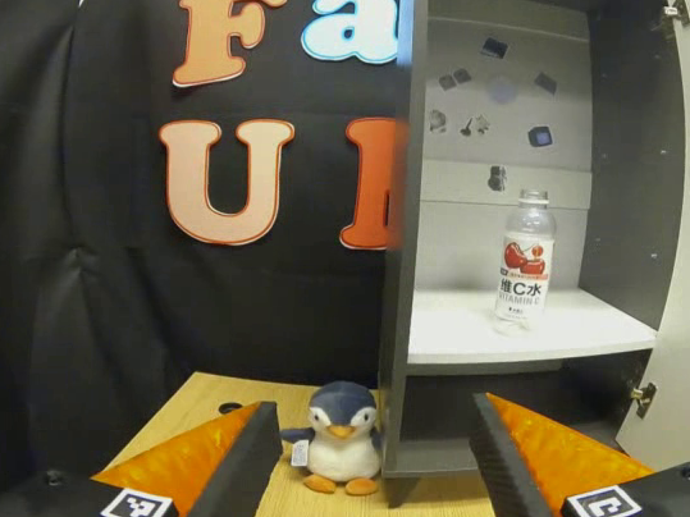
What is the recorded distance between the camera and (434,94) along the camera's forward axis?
2.078ft

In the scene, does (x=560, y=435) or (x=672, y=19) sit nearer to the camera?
(x=560, y=435)

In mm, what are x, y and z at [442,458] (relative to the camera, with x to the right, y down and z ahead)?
(124, 309, 480)

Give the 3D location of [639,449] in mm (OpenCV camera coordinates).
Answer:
(383, 308, 387)

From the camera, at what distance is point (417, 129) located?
36.1cm

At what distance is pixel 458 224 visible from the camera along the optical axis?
0.68 meters

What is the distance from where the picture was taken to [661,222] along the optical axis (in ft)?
1.43

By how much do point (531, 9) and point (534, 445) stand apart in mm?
810

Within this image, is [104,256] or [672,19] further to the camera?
[104,256]

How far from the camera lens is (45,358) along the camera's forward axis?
726 millimetres

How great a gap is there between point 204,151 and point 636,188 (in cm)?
84.8

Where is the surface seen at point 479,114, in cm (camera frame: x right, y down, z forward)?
(23.1, -27.9, 63.5)

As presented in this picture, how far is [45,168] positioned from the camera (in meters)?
0.73

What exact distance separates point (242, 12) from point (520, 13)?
2.045 ft

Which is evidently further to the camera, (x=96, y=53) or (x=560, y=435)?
(x=96, y=53)

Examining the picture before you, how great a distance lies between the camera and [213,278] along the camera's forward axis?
90.2 centimetres

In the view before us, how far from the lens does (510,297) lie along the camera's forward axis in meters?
0.47

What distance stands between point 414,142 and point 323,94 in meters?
0.54

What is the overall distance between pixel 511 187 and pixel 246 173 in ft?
1.80

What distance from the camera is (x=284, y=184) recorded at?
85.1cm

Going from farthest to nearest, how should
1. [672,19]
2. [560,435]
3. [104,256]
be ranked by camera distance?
[104,256] → [672,19] → [560,435]

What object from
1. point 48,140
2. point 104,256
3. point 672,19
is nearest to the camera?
point 672,19

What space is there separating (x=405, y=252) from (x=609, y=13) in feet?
2.04
